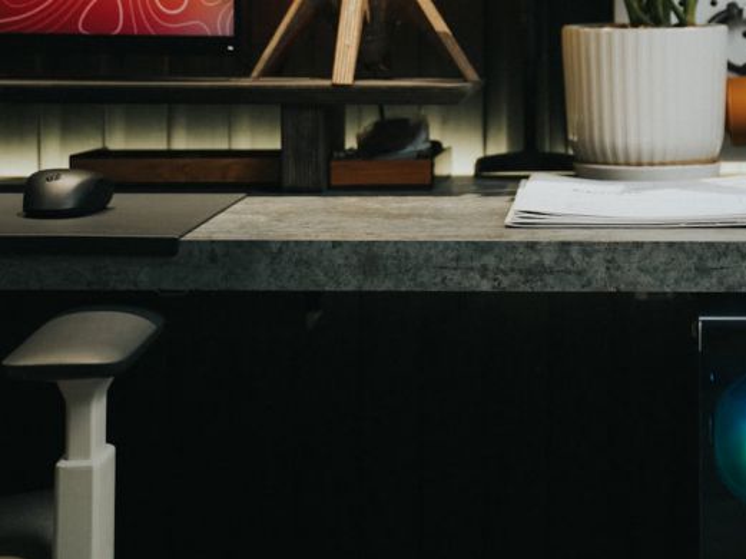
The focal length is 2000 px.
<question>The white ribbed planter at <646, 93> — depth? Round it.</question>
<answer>2.5 m</answer>
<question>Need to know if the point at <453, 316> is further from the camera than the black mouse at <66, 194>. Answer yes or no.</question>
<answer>Yes</answer>
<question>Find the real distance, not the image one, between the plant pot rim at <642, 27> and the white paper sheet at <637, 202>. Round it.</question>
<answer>0.3 m</answer>
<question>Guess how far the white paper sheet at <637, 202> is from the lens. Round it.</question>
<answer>2.3 m</answer>
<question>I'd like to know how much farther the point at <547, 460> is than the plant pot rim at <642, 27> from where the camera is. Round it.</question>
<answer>0.5 m</answer>
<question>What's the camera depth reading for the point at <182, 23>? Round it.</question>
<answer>2.7 m</answer>
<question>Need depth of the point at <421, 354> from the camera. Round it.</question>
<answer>3.0 m</answer>
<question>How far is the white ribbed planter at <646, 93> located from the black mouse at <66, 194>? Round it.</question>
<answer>0.7 m</answer>
